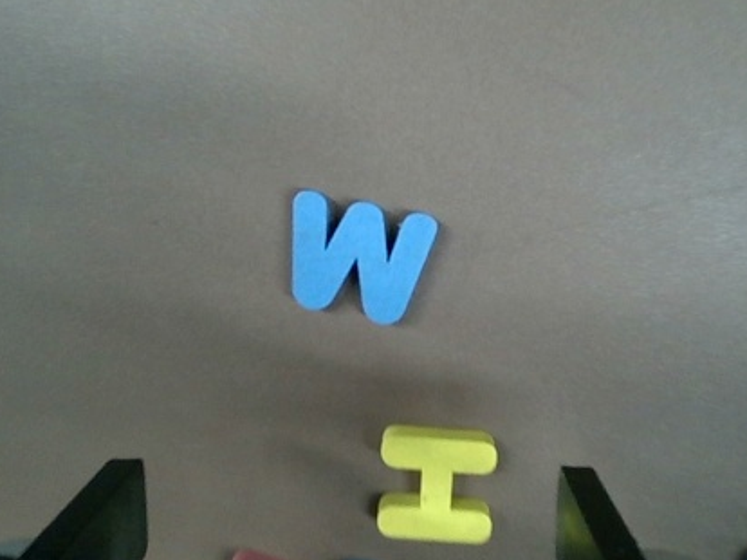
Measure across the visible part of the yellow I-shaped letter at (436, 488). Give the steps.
True size ~ 3.1 cm
Edges: (433, 539), (440, 429)
Size in the image = sqrt((440 - 433)**2 + (539 - 429)**2) = 110 px
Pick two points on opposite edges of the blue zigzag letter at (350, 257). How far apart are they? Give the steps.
True size ~ 3.5 cm
Edges: (293, 246), (422, 272)
Size in the image = sqrt((422 - 293)**2 + (272 - 246)**2) = 132 px
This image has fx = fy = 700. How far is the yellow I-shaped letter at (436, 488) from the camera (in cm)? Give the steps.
Depth = focal length * true size / size in the image = 700 * 3.1 / 110 = 19.7 cm
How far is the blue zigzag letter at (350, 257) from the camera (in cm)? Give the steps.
Depth = focal length * true size / size in the image = 700 * 3.5 / 132 = 18.6 cm
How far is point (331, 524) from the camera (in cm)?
20.2
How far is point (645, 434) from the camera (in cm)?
19.6
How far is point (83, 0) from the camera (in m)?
0.187
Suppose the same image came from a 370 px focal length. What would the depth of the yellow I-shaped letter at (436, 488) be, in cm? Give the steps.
Depth = focal length * true size / size in the image = 370 * 3.1 / 110 = 10.4 cm
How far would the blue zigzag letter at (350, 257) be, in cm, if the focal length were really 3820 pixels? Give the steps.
Depth = focal length * true size / size in the image = 3820 * 3.5 / 132 = 101.3 cm
